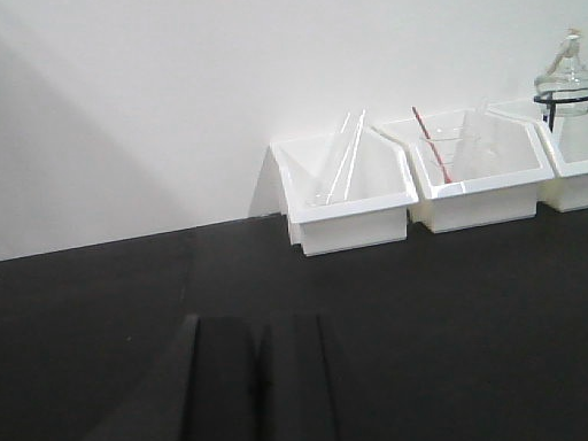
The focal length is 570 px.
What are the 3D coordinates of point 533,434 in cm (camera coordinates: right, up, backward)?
(14.9, -13.4, -37.2)

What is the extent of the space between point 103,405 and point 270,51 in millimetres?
552

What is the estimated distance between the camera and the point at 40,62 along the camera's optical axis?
30.88 inches

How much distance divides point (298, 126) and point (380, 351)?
0.46 m

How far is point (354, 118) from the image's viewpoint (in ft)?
2.87

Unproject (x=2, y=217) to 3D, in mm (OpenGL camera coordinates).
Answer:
(-444, 4, -845)

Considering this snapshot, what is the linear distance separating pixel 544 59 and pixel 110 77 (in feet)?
2.15

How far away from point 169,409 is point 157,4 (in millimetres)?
794

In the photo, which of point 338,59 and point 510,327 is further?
point 338,59

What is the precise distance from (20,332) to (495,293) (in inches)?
19.63

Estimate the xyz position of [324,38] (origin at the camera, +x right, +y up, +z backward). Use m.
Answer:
(0.044, 0.266, -0.830)

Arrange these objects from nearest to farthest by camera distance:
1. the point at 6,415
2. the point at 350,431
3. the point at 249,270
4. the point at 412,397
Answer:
the point at 350,431 → the point at 412,397 → the point at 6,415 → the point at 249,270

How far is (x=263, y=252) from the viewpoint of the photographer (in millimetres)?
740

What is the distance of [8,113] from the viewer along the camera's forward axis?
799 mm

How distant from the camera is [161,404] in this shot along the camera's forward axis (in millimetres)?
84

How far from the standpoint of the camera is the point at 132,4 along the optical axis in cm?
77.9

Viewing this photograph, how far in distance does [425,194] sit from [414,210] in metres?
0.08

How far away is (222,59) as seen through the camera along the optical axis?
0.82 meters

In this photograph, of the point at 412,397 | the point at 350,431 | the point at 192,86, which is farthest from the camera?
the point at 192,86

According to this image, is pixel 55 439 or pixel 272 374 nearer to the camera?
pixel 272 374

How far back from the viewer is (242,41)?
81.5 centimetres

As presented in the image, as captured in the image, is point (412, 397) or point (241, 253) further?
point (241, 253)

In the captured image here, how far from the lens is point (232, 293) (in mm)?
634
